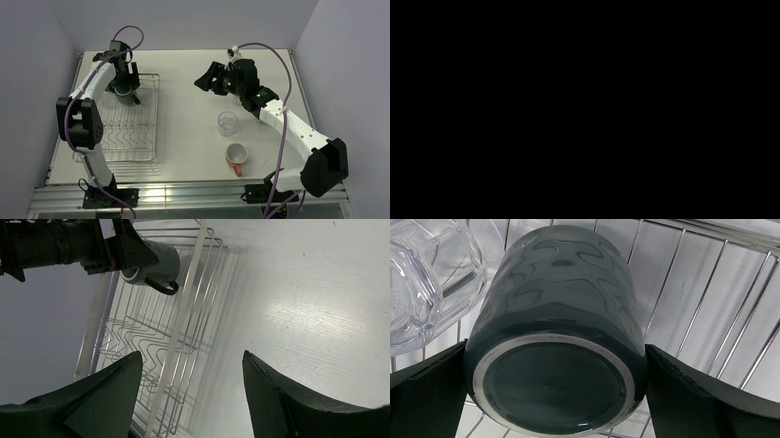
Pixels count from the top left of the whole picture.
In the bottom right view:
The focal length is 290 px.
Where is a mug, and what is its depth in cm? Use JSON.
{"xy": [559, 305], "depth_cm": 11.1}
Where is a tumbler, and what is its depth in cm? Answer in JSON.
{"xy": [400, 283], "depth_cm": 13.0}
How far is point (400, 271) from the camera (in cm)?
12.7
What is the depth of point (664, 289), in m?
0.238
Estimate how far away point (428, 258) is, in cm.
13.6
